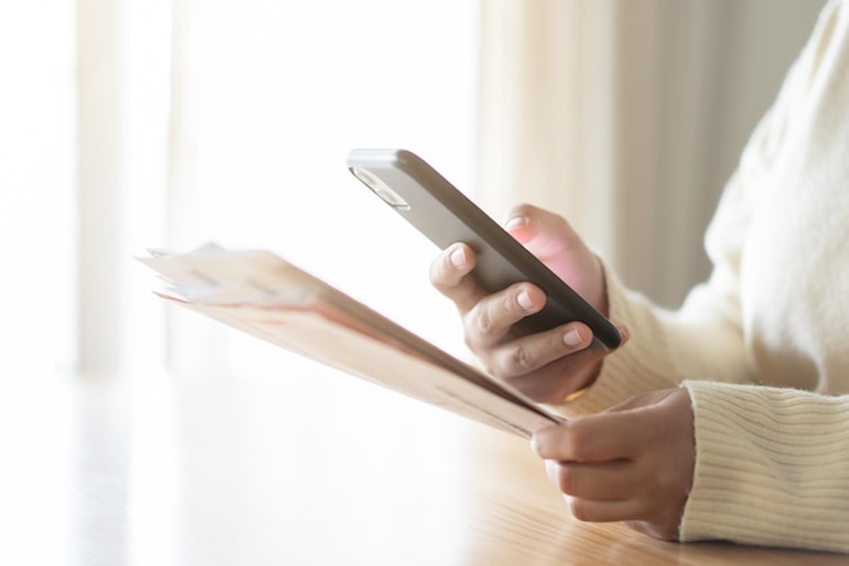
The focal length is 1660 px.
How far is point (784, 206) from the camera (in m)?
1.07
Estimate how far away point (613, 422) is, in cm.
75.2
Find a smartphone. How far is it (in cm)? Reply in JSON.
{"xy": [478, 234], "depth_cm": 77.4}
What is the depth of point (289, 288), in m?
0.64
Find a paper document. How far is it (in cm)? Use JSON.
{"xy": [338, 330], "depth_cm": 65.4}
